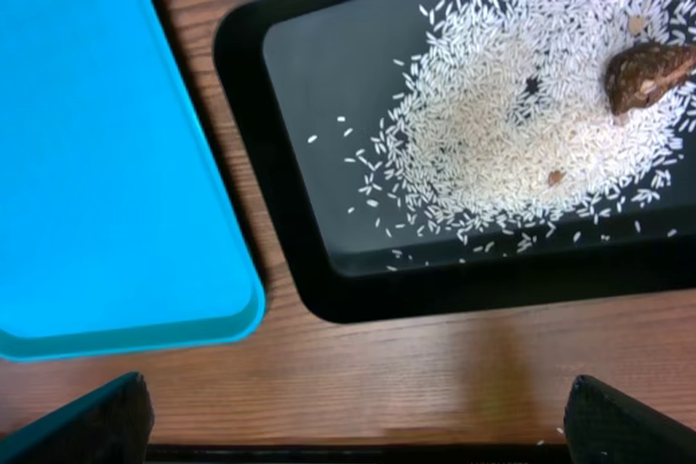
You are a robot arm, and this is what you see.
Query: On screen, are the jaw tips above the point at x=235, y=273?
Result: no
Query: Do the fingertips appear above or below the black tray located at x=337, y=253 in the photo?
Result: below
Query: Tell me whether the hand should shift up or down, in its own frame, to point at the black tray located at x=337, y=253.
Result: down
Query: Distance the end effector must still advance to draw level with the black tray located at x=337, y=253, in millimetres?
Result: 195 millimetres
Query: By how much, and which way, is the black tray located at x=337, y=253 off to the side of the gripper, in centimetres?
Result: 1.4 centimetres left
